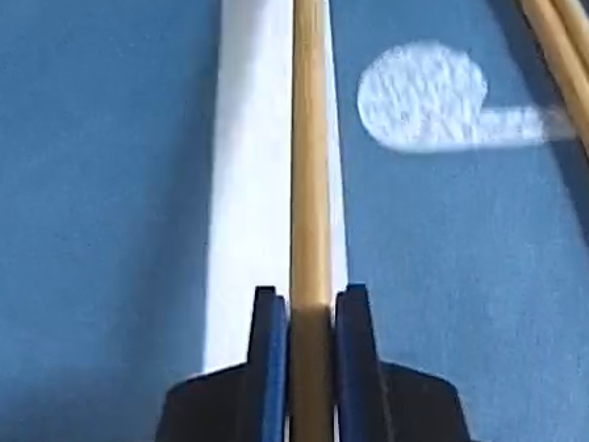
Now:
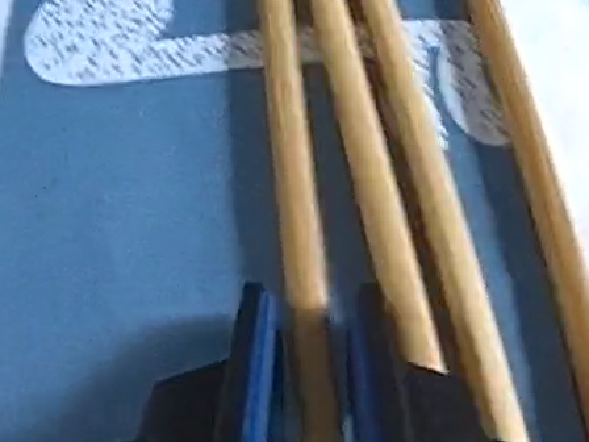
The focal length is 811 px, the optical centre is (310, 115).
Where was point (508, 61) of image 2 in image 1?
out of view
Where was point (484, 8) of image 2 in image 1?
out of view
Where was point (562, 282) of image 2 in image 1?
out of view
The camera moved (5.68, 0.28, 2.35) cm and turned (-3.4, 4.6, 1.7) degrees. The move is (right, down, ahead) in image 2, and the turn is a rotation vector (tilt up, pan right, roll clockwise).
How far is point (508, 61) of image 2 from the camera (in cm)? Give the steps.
Same point in image 1: out of view, so can't triangulate
Depth by eye ~ 16.2 cm
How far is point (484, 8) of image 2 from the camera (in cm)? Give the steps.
Same point in image 1: out of view, so can't triangulate
Depth by eye ~ 17.1 cm
